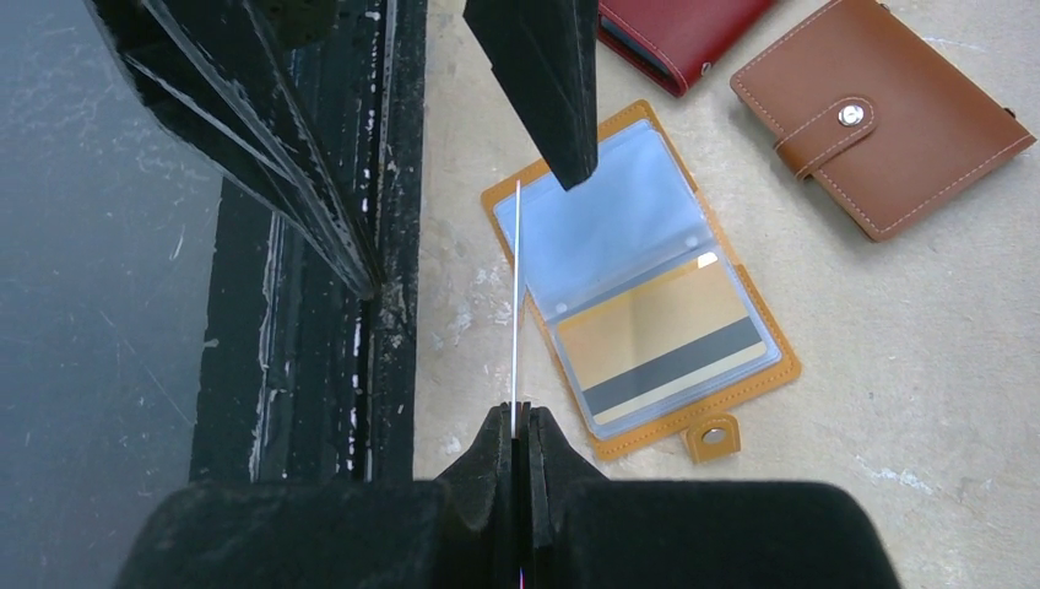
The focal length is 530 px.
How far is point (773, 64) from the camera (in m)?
0.249
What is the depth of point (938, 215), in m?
0.238
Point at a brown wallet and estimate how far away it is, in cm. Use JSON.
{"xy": [886, 125], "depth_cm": 23.0}
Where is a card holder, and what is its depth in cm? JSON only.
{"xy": [666, 340], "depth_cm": 25.3}
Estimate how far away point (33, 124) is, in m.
0.423
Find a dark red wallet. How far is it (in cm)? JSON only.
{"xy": [673, 36], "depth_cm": 26.6}
